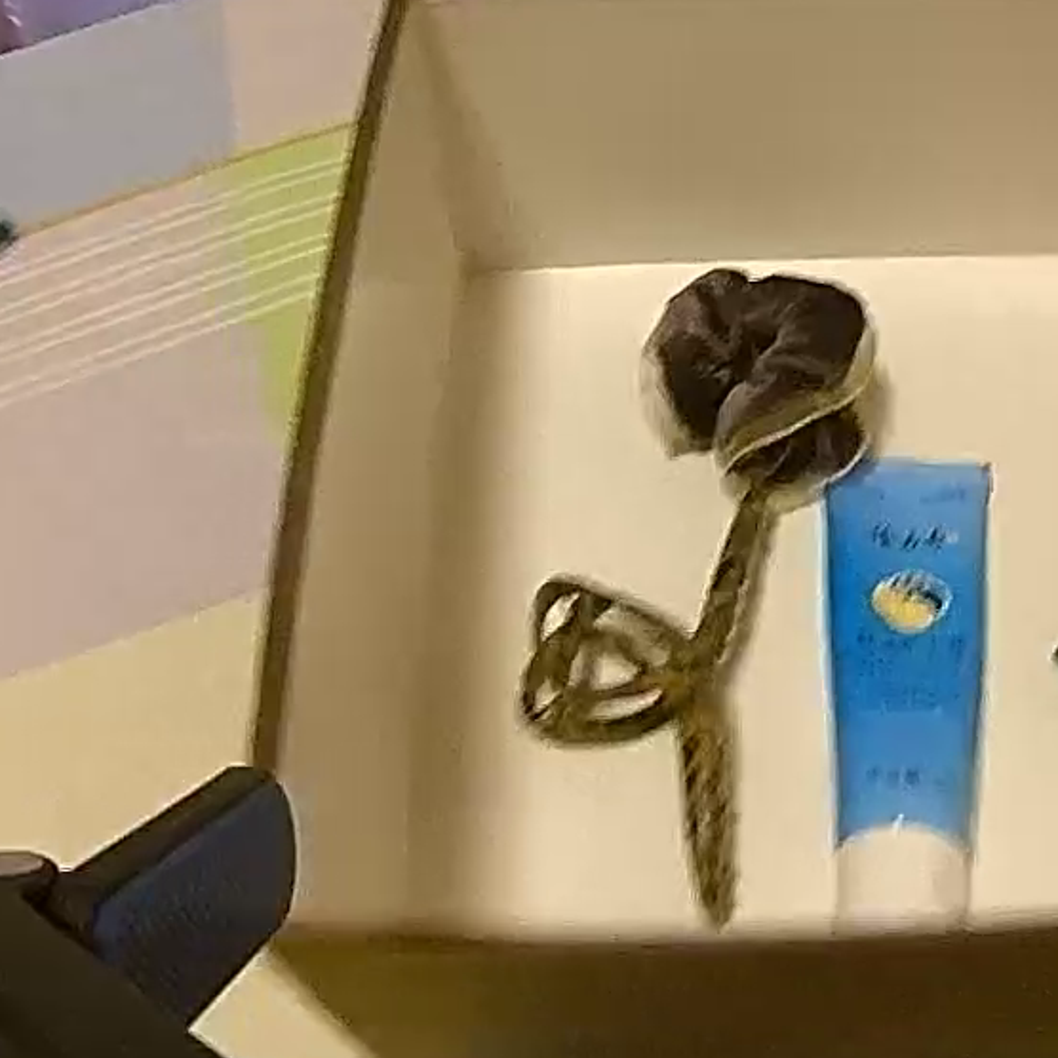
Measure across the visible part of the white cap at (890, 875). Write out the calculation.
Real span ≈ 2.8 cm
Endpoints: (838, 877), (970, 873)
Span in the image = √((970 − 838)² + (877 − 873)²) = 132 px
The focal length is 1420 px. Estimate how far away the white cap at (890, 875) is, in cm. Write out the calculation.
Distance = focal length × real span ÷ span in the image = 1420 × 2.8 ÷ 132 = 30.1 cm
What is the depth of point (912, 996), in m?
0.210
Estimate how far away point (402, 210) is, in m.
0.326
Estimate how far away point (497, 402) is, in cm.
38.6
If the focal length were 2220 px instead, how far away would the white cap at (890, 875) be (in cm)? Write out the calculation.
Distance = focal length × real span ÷ span in the image = 2220 × 2.8 ÷ 132 = 47.1 cm
